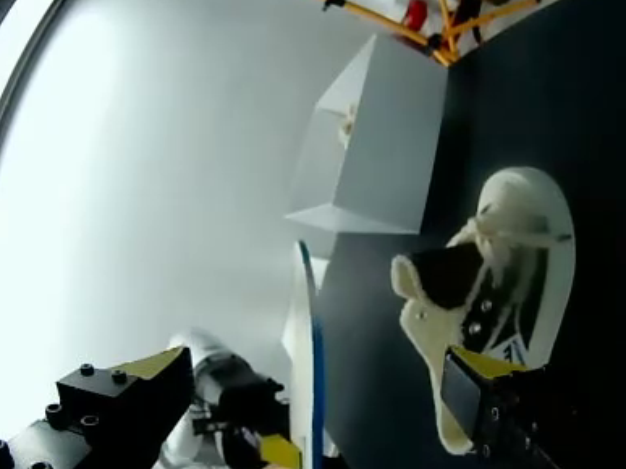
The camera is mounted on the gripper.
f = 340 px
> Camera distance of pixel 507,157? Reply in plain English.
Around 0.33 m.
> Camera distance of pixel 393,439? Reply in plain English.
Around 0.39 m.
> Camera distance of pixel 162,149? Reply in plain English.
Around 1.50 m.
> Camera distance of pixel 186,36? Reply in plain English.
Around 1.51 m.
